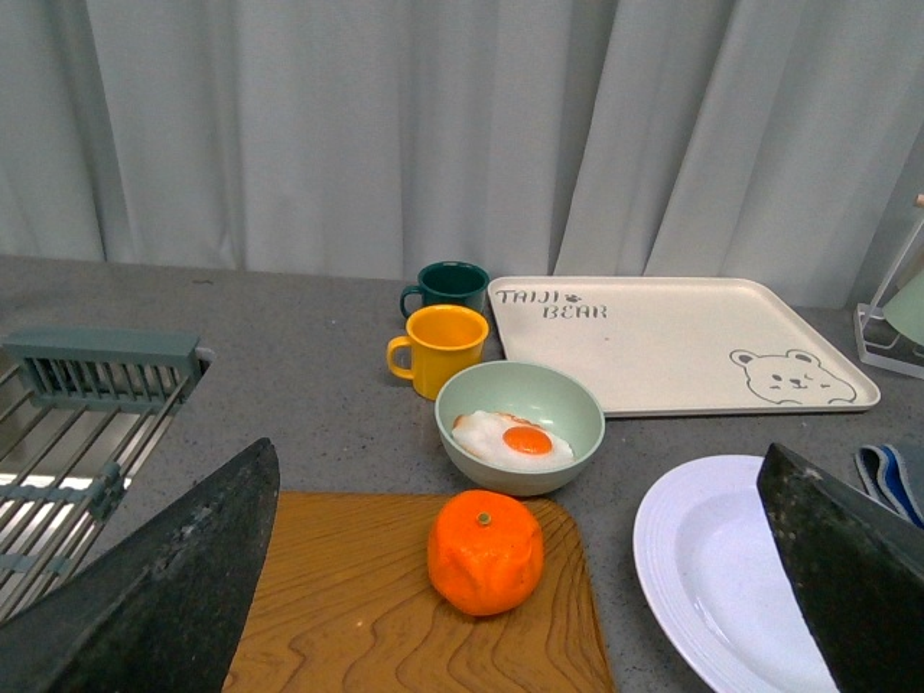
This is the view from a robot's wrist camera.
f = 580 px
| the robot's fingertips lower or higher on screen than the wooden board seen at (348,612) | Higher. |
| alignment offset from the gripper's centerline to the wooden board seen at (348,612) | Left: 3 inches / down: 10 inches. |
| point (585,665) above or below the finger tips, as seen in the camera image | Below. |
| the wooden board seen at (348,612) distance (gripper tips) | 12 inches. |
